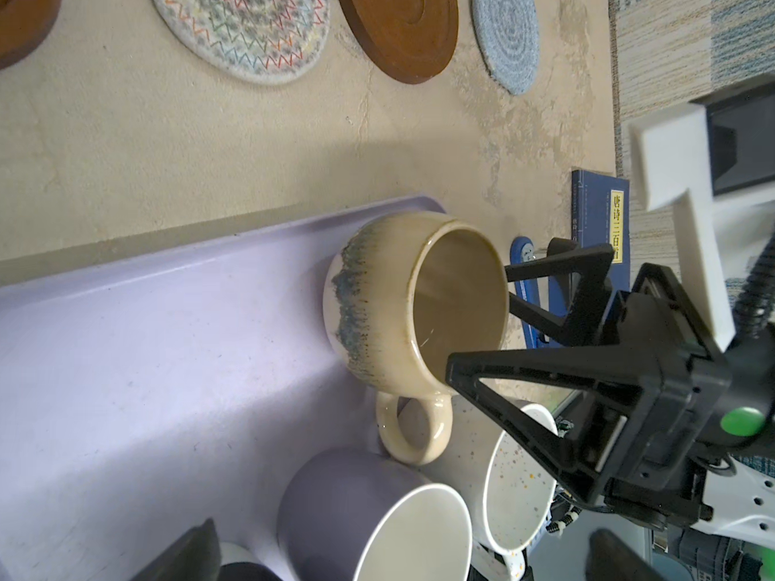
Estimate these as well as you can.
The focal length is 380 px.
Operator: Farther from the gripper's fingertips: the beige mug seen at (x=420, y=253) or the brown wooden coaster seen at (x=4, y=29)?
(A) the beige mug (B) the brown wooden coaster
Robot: B
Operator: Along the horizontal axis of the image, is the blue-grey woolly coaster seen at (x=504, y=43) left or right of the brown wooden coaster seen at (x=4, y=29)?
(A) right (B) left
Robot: A
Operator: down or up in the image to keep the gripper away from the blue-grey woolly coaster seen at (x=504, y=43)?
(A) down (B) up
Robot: A
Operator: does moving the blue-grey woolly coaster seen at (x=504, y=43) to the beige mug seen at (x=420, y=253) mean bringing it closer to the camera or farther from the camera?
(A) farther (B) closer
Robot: B
